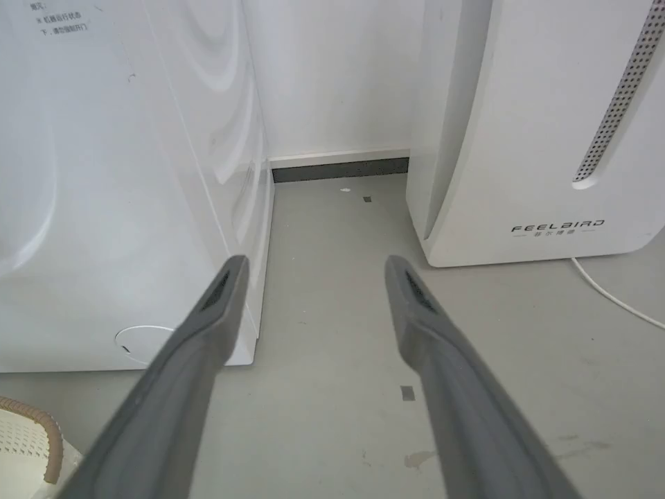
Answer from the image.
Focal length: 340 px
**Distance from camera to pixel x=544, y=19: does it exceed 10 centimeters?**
Yes

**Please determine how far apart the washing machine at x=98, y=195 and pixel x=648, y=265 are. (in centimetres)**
84.1

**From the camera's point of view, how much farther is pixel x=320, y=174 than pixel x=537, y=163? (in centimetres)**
42.2

